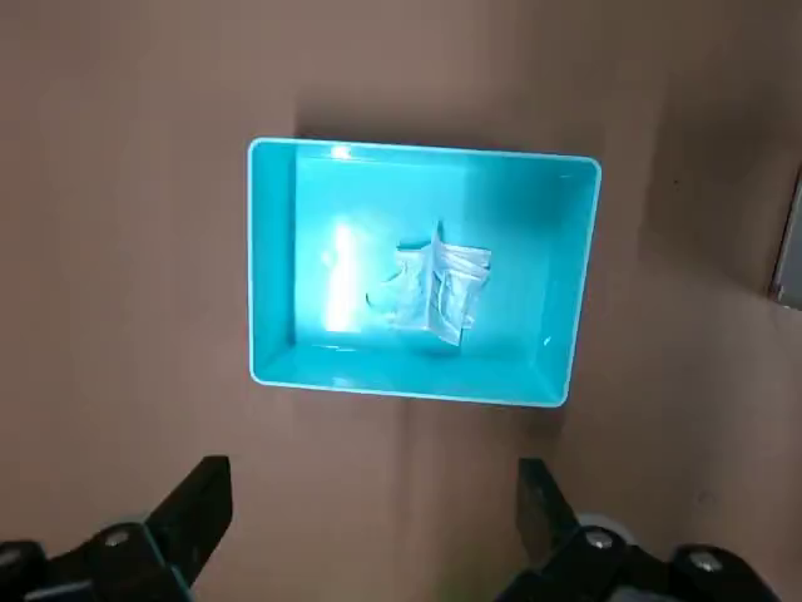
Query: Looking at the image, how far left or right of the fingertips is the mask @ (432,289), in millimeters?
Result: Looks like 36 millimeters to the right.
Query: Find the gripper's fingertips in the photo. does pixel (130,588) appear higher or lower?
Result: In the photo, pixel (130,588) appears lower than the gripper's fingertips.
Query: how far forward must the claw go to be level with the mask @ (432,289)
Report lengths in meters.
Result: Roughly 0.416 meters ahead of the tips.
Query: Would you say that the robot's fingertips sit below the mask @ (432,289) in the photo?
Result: Yes.
